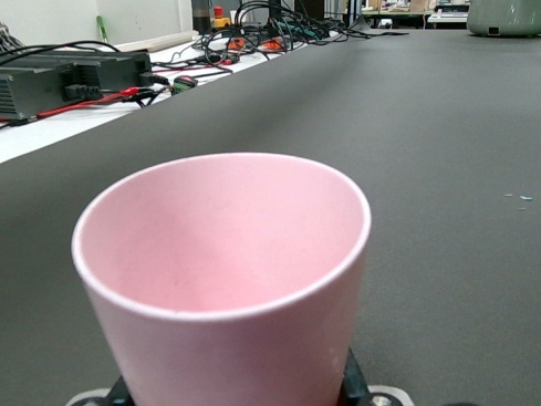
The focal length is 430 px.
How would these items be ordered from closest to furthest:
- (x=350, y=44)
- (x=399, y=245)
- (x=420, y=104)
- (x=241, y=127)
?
(x=399, y=245) < (x=241, y=127) < (x=420, y=104) < (x=350, y=44)

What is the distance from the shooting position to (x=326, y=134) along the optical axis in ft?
1.441

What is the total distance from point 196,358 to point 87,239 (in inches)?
1.54

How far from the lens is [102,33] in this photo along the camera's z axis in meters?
2.797

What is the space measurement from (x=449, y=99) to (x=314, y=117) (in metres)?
0.200

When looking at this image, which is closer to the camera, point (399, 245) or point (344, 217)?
point (344, 217)

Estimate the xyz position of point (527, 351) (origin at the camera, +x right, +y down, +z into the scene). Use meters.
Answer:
(0.103, 0.059, 0.167)

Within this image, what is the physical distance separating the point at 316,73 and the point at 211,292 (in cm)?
69.6

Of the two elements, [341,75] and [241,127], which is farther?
[341,75]

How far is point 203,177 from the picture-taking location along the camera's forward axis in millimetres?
132

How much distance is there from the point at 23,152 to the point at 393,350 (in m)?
0.421

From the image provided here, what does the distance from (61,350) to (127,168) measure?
21.6cm

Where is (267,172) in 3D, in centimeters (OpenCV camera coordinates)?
(-0.1, -0.9, 13.2)

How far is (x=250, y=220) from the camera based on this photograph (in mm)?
139

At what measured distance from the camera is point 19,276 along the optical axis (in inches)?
8.96

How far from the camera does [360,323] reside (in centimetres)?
18.5

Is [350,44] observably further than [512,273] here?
Yes

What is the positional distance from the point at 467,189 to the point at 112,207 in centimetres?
27.0

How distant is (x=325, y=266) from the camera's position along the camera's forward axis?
0.418ft

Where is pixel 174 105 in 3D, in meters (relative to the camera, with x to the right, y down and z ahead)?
(-0.129, -0.130, 0.583)

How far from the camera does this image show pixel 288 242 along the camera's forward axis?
0.448 ft

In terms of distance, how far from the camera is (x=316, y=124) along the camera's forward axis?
47.5 cm

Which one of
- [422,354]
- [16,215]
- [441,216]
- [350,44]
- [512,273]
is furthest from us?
[350,44]
